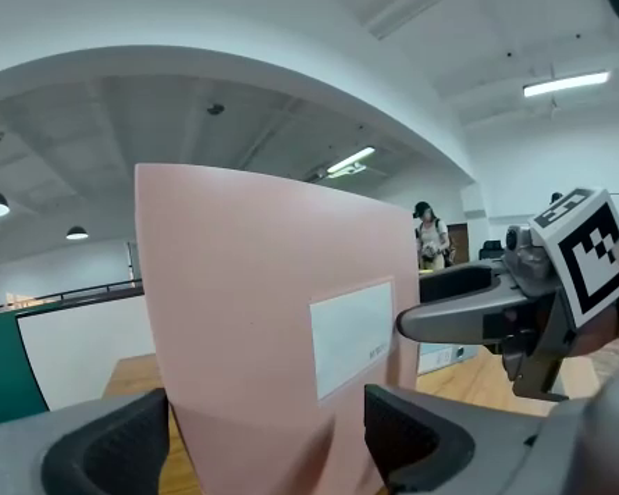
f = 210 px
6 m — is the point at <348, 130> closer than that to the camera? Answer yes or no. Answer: yes
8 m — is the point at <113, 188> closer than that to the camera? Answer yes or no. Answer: yes
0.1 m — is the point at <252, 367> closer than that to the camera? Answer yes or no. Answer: yes
